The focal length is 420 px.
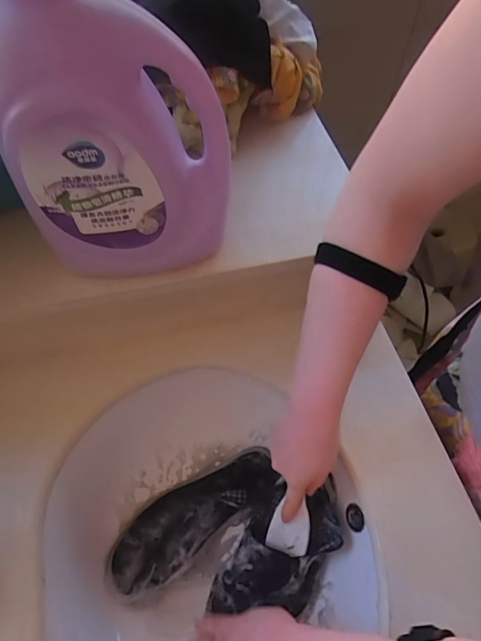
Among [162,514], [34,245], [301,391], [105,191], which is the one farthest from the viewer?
[162,514]

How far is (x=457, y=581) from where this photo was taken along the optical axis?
0.40 m

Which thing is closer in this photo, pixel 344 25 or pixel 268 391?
pixel 268 391

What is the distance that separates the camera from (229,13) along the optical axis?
487mm

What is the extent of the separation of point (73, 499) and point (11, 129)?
1.512ft

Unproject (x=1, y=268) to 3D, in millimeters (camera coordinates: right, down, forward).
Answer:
(-259, -56, 470)

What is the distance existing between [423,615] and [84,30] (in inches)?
22.09

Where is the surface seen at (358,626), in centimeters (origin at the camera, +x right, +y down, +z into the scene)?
(12.4, 32.1, 43.7)

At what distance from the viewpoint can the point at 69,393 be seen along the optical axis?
0.58 meters

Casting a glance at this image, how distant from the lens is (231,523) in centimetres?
57.5

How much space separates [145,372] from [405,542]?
0.38 metres

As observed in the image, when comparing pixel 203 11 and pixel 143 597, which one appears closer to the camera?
pixel 203 11

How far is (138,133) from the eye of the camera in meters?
0.35

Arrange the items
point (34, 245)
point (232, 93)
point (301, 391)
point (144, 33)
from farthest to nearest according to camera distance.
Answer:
point (232, 93), point (34, 245), point (301, 391), point (144, 33)

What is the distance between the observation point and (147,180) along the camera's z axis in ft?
1.24

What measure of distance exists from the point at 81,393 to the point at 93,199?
0.30 m

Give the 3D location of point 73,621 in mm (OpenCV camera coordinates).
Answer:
(-194, 354, 504)

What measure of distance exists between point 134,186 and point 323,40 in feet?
3.08

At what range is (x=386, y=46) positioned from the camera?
1.19 meters

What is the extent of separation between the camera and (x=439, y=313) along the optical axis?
1474 mm

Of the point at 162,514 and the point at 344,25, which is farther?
the point at 344,25

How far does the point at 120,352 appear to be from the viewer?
567 millimetres

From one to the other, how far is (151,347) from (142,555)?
0.28 metres
